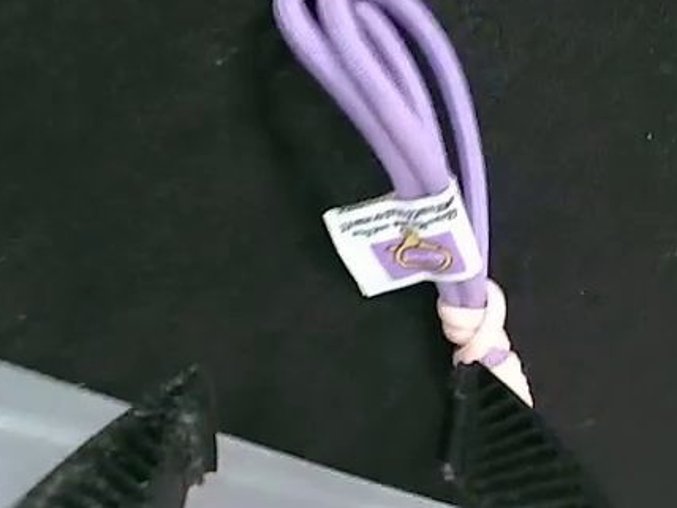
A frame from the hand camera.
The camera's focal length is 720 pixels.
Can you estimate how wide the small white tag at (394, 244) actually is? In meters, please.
0.031 m
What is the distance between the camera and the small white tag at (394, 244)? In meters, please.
0.171 m
